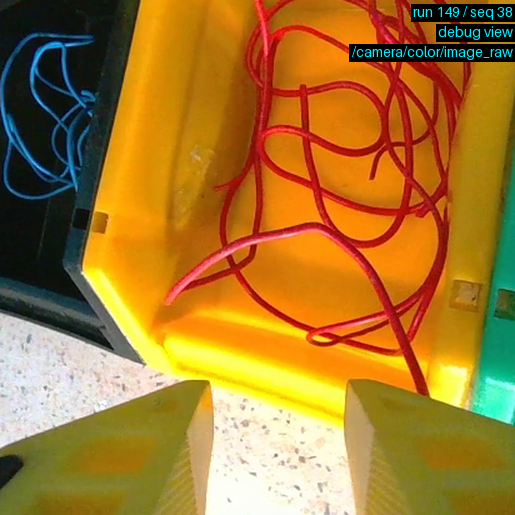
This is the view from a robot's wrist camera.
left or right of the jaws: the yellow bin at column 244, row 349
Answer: To center on the yellow bin at column 244, row 349, the arm must translate left.
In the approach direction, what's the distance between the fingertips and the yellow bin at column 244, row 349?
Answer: The fingertips would come level with the yellow bin at column 244, row 349 after a forward move of 68 mm.
